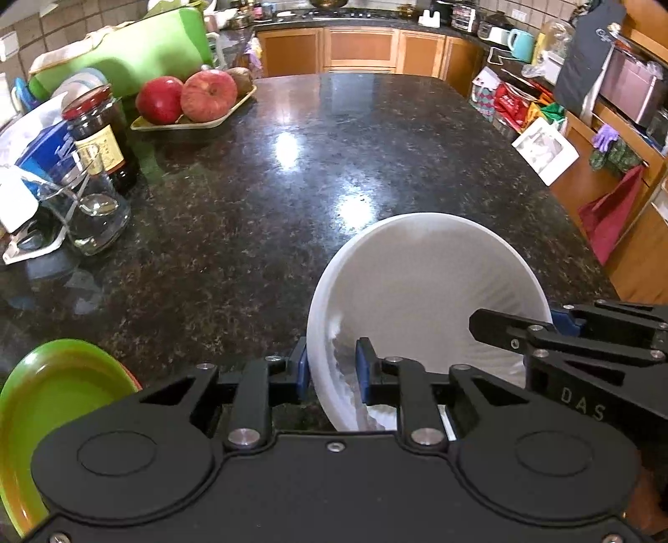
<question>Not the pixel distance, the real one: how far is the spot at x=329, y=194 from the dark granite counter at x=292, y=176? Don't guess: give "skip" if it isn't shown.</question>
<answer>Roughly 4.6 centimeters.</answer>
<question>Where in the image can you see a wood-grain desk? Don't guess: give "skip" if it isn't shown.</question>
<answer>skip</answer>
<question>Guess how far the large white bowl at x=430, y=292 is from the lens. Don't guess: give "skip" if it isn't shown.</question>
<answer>It's about 18.5 centimeters away.</answer>
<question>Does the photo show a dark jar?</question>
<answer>yep</answer>
